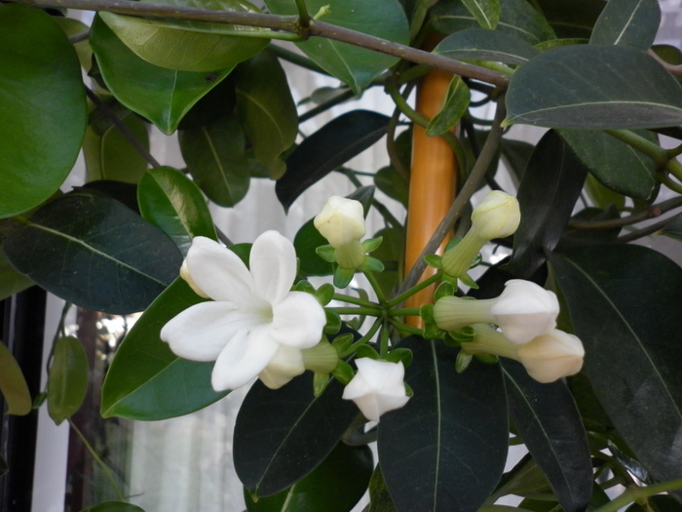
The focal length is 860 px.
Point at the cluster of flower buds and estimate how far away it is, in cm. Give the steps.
Pixel: (515, 330)
Edges: (437, 300), (584, 355)
Apparent size = √((584 − 437)² + (355 − 300)²) = 157 px
Actual size ≈ 3.9 cm
Depth = focal length × actual size / apparent size = 860 × 3.9 / 157 = 21.4 cm
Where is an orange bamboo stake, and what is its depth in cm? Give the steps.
Pixel: (429, 183)
Edges: (417, 326), (436, 70)
Apparent size = √((436 − 417)² + (326 − 70)²) = 257 px
Actual size ≈ 9.1 cm
Depth = focal length × actual size / apparent size = 860 × 9.1 / 257 = 30.5 cm
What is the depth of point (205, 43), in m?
0.258
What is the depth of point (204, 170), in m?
0.407
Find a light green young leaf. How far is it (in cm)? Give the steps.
Pixel: (155, 80)
Edges: (90, 41), (192, 105)
Apparent size = √((192 − 90)² + (105 − 41)²) = 120 px
Actual size ≈ 3.9 cm
Depth = focal length × actual size / apparent size = 860 × 3.9 / 120 = 27.9 cm
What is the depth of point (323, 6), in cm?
29.6
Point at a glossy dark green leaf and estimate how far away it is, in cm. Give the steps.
Pixel: (94, 254)
Edges: (9, 234), (176, 273)
Apparent size = √((176 − 9)² + (273 − 234)²) = 171 px
Actual size ≈ 5.6 cm
Depth = focal length × actual size / apparent size = 860 × 5.6 / 171 = 28.2 cm
